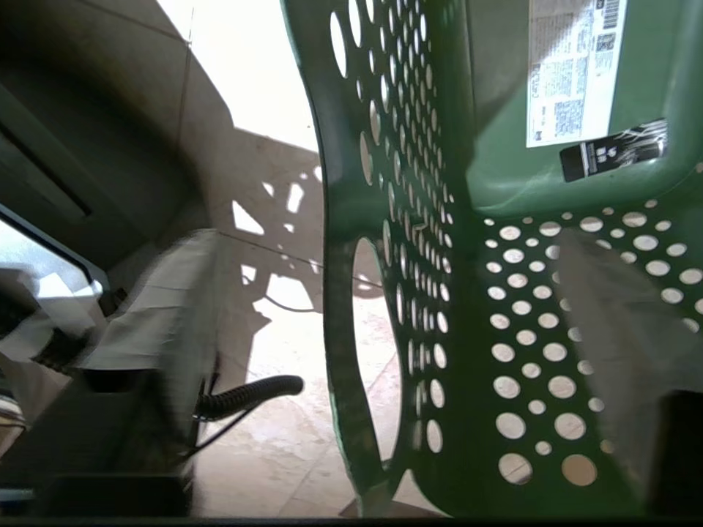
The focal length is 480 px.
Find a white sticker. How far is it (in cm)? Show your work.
Location: (575, 26)
Edges: (529, 72), (616, 74)
Size in the image = sqrt((616 - 529)**2 + (74 - 72)**2) = 87 px
Physical size ~ 6.2 cm
Distance from the camera = focal length * physical size / size in the image = 480 * 6.2 / 87 = 34.2 cm
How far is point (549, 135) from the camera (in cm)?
37.7
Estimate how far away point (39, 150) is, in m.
0.300
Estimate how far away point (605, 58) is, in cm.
34.0
